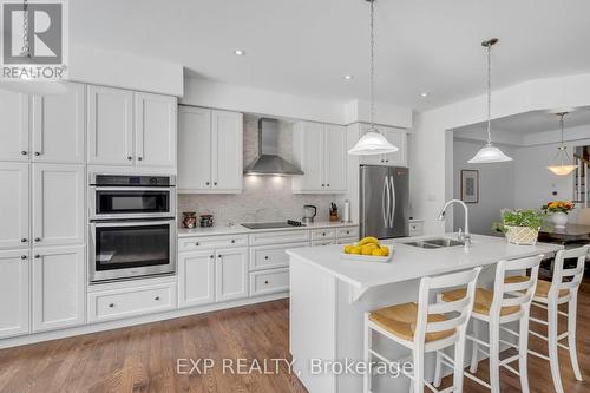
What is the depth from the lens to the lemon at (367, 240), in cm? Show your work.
Edge pixels: (358, 242), (379, 242)
True size across the line of sight: about 15.1 cm
Size in pixels = 379 - 358 = 21 px
Focal length: about 290 px
Depth = focal length * true size / size in pixels = 290 * 15.1 / 21 = 208.5 cm
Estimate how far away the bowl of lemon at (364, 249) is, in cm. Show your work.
Edge pixels: (343, 246), (393, 250)
True size across the line of sight: about 32.8 cm
Size in pixels = sqrt((393 - 343)^2 + (250 - 246)^2) = 50 px
Depth = focal length * true size / size in pixels = 290 * 32.8 / 50 = 190.2 cm
